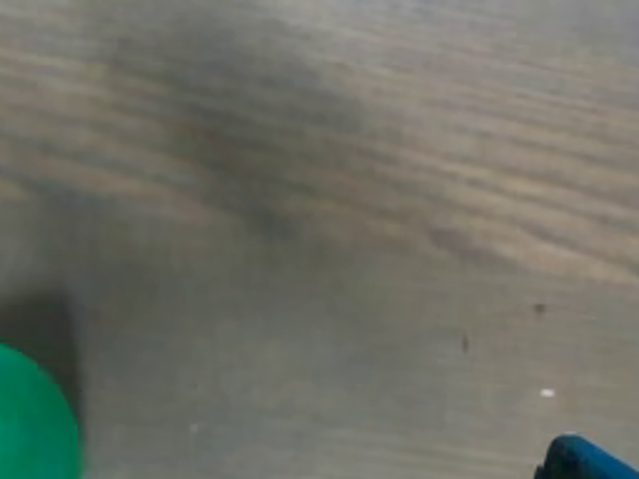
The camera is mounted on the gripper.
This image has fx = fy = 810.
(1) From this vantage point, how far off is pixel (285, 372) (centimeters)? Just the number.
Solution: 32
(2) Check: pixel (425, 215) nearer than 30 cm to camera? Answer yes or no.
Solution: No.
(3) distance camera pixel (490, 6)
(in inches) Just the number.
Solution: 16
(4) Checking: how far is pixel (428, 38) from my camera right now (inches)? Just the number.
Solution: 16
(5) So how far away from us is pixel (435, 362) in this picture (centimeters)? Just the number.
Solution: 34
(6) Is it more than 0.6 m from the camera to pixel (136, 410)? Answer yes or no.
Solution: No.
